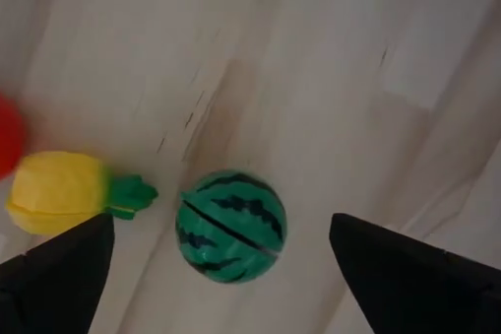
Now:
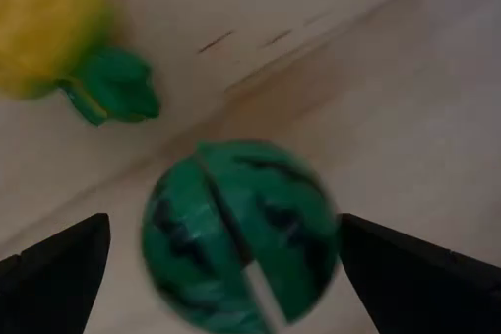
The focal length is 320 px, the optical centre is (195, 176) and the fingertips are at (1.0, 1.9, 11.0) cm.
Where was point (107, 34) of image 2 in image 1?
[113, 174]
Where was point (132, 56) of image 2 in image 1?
[128, 176]
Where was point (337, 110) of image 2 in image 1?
[242, 130]
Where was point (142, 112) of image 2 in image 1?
[148, 196]
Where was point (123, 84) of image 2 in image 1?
[133, 191]
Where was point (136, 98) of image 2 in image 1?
[141, 192]
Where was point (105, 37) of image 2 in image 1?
[113, 176]
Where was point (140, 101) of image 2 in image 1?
[144, 192]
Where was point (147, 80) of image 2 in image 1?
[142, 181]
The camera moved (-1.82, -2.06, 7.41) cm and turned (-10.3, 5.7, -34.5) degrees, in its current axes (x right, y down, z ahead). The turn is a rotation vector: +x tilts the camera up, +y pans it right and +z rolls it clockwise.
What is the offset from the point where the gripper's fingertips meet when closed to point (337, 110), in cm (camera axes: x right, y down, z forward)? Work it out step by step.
In image 1: (242, 130)
Lens distortion: small
With the camera's turn undone = (242, 130) rotated by (10.3, -5.7, 34.5) degrees = (248, 100)
Parallax in x = 248 - 337 = -89 px
Pixels from centre = 248 - 195 = 53 px
Depth = (focal length * move right - pixels from centre * move ahead) / parallax = (320 * (-1.82) - 53 * 7.41) / (-89) = (-582.4 - 392.73) / (-89) = -975.13 / (-89) = 11.0 cm
Right of the camera = (x - centre x) * depth / focal length = (337 - 195) * 11.0 / 320 = 4.9 cm
Down from the camera = (y - centre y) * depth / focal length = (110 - 176) * 11.0 / 320 = -2.3 cm
Offset = (right, down, depth) - fingertips = (4.9, -2.3, 11.0) - (1.0, 1.9, 11.0) = (3.9, -4.2, 0.0) cm
Would the fingertips close on that exact spot? no
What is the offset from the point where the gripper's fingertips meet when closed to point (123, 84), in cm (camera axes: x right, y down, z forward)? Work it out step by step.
In image 1: (133, 191)
Lens distortion: small
With the camera's turn undone = (133, 191) rotated by (10.3, -5.7, 34.5) degrees = (119, 87)
Parallax in x = 119 - 123 = -4 px, too small to triangulate
Depth by eye ≈ 9.2 cm
Right of the camera = (x - centre x) * depth / focal length = (123 - 195) * 9.2 / 320 = -2.1 cm
Down from the camera = (y - centre y) * depth / focal length = (84 - 176) * 9.2 / 320 = -2.6 cm
Offset = (right, down, depth) - fingertips = (-2.1, -2.6, 9.2) - (1.0, 1.9, 11.0) = (-3.1, -4.5, -1.8) cm
Would the fingertips close on that exact spot? no
